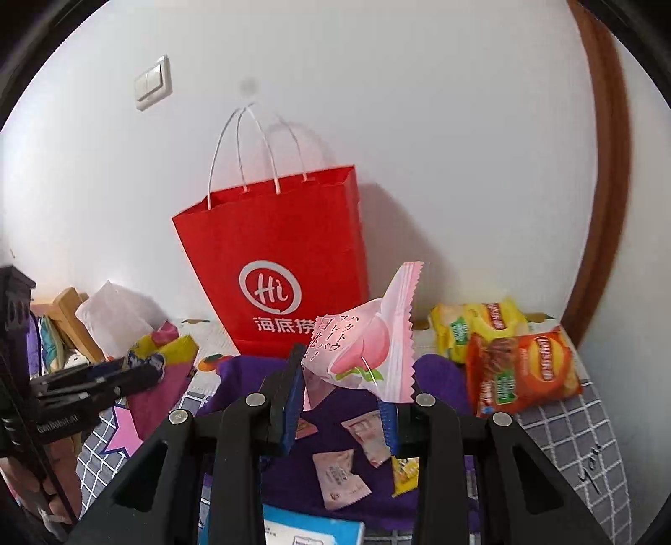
the pink peach packet @ x=364, y=347 distance to camera: 8.7 cm
d_depth(pixel x=205, y=290, pixel x=400, y=291): 24.5 cm
pixel x=529, y=204 range from camera: 32.4 cm
pixel x=440, y=377 depth: 30.2 cm
distance camera to pixel x=530, y=294: 41.4 cm
depth of pixel x=257, y=174: 34.9 cm
